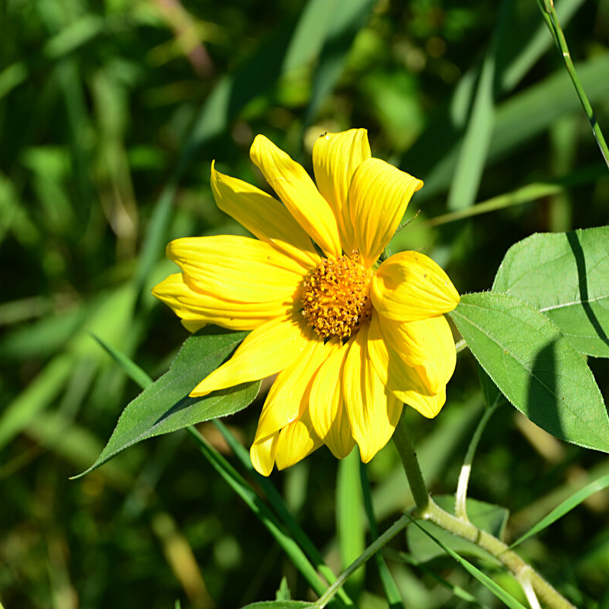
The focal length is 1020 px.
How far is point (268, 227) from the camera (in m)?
0.26
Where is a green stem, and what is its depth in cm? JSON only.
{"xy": [469, 462], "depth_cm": 25.8}
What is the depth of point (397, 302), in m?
0.23
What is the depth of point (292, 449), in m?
0.24
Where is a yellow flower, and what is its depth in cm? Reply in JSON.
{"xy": [320, 300], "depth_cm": 25.4}
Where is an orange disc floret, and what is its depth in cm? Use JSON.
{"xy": [337, 296], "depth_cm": 25.1}
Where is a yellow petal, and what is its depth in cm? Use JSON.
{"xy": [237, 268], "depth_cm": 25.5}
